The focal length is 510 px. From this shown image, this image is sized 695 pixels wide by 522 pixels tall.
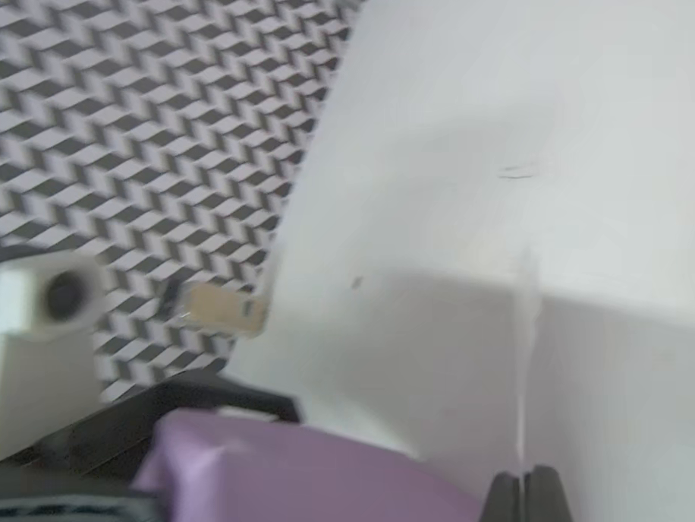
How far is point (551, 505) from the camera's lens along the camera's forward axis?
2.96 inches

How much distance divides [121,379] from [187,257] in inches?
6.32

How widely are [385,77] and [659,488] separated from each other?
0.494m

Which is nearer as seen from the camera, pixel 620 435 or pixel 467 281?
pixel 620 435

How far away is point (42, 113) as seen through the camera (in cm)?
72.5

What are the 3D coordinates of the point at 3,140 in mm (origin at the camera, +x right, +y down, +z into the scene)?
(-369, -134, 717)

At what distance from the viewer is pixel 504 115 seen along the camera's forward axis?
1.055ft

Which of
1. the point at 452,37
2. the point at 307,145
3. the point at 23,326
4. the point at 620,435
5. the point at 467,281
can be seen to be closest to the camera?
the point at 620,435

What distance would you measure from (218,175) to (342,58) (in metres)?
0.235

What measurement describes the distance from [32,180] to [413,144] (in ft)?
1.636

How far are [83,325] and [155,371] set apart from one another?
0.535 metres

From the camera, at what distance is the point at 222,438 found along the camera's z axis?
0.221m

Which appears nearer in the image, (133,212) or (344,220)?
(344,220)

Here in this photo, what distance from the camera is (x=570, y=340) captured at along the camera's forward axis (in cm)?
21.7

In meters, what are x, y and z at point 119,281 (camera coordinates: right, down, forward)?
(-0.270, 0.021, 0.771)

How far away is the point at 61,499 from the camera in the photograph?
23.0 centimetres

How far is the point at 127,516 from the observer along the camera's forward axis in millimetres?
217

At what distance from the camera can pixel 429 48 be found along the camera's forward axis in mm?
485

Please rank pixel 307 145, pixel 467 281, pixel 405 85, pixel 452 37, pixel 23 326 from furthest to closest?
pixel 307 145
pixel 405 85
pixel 452 37
pixel 467 281
pixel 23 326

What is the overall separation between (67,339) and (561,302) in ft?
0.760

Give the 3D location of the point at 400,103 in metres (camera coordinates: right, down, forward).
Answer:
(0.056, -0.146, 0.504)

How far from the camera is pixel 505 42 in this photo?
1.149ft

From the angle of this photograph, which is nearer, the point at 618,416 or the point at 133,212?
the point at 618,416
